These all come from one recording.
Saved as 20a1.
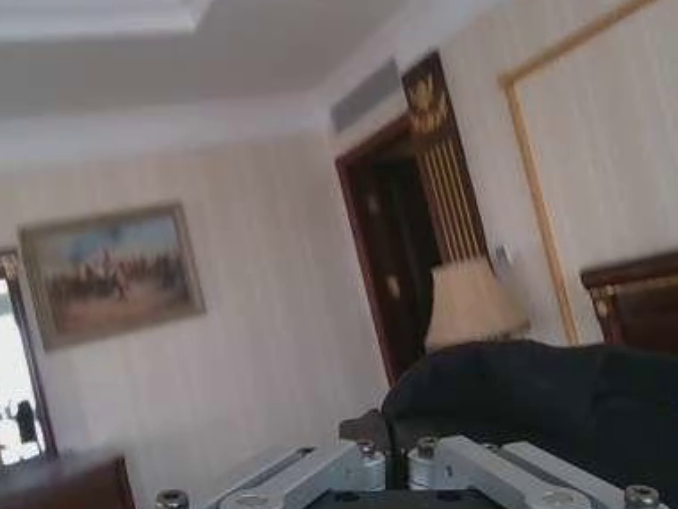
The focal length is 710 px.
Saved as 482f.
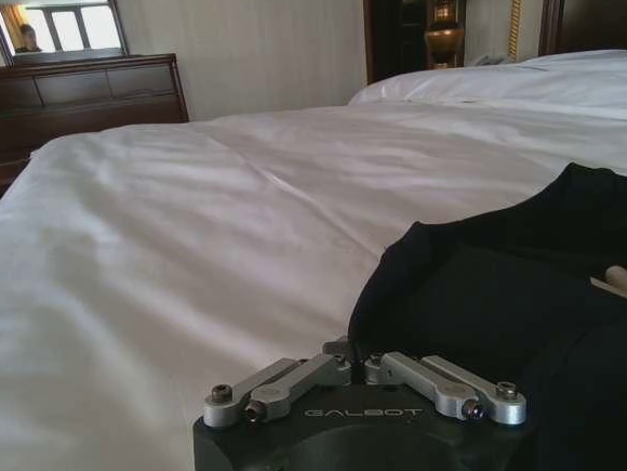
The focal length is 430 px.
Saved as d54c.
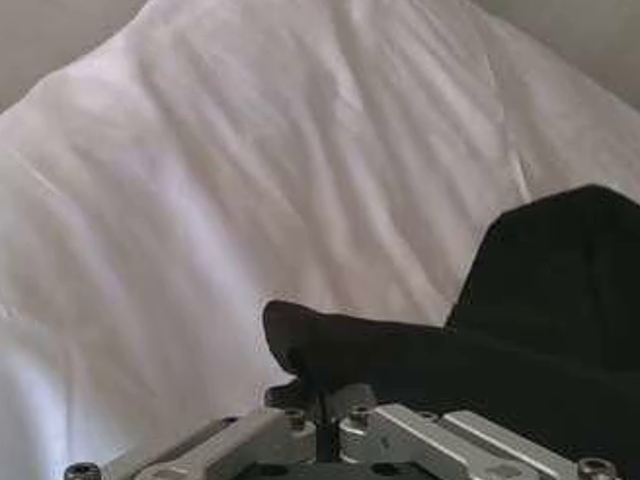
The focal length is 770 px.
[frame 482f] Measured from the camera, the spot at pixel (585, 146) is 2 ft away.
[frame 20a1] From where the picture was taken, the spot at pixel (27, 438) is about 10 ft away.
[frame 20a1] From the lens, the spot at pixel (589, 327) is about 9 ft away.
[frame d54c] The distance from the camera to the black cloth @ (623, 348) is 2 ft.
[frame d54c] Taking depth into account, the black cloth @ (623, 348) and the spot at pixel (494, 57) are 2 ft apart.
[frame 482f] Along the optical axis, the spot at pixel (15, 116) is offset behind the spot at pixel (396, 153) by 6 ft.
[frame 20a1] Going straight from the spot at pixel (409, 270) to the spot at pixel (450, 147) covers 4 ft.
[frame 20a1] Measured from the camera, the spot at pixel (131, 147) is 12 ft away.
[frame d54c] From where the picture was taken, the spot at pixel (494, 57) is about 4 ft away.
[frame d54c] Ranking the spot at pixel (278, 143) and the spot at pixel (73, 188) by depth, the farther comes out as the spot at pixel (278, 143).
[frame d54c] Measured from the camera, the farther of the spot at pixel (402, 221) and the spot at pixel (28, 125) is the spot at pixel (402, 221).
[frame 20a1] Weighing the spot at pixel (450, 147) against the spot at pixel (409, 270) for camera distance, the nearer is the spot at pixel (450, 147).
